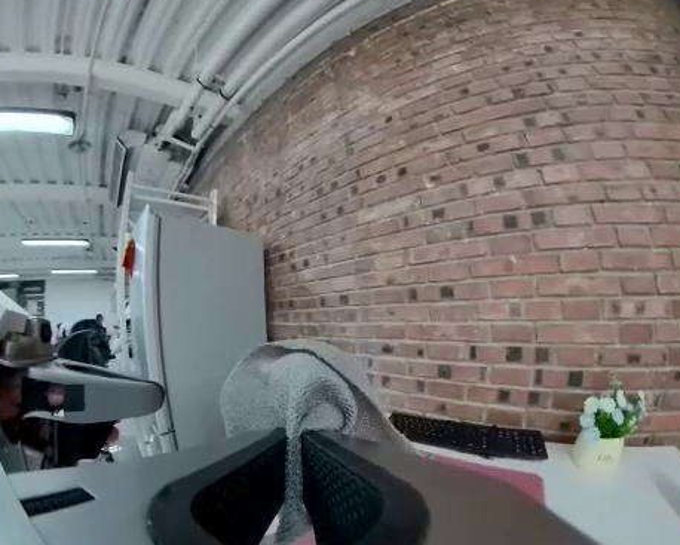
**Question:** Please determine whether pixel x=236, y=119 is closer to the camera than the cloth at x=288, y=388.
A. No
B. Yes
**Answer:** A. No

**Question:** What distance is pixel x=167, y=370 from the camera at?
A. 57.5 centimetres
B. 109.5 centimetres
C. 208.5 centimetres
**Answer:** A. 57.5 centimetres

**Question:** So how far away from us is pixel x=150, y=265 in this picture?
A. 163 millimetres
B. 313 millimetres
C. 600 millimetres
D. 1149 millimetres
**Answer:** C. 600 millimetres

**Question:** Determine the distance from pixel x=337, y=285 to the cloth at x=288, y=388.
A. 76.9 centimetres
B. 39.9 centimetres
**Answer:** A. 76.9 centimetres

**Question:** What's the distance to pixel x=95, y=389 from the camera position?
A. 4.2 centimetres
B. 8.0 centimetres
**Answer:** B. 8.0 centimetres

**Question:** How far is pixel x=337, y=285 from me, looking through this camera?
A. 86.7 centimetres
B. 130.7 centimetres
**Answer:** A. 86.7 centimetres

